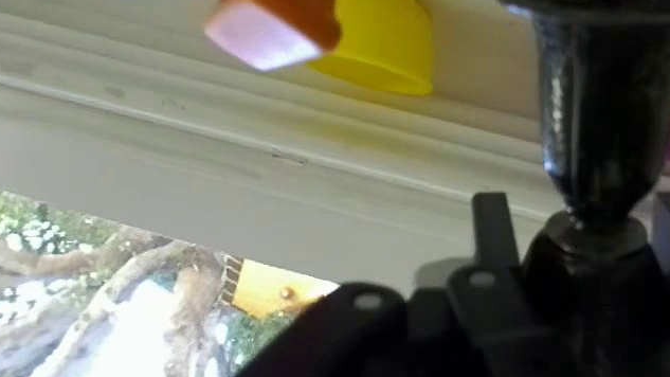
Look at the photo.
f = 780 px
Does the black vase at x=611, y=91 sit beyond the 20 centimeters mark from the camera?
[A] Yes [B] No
B

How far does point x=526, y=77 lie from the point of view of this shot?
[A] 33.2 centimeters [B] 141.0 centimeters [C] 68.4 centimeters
A

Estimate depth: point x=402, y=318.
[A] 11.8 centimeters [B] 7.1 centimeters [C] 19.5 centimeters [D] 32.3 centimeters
A

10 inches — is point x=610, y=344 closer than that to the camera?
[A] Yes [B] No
A

